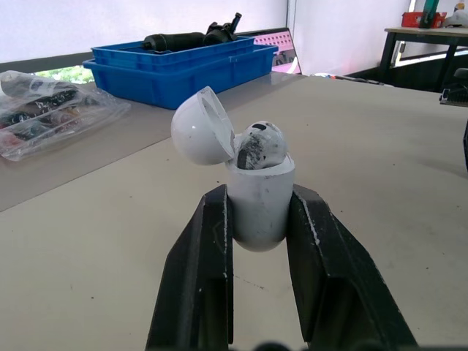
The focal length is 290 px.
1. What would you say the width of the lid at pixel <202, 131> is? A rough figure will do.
about 0.02 meters
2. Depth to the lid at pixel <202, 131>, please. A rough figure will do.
about 0.07 meters
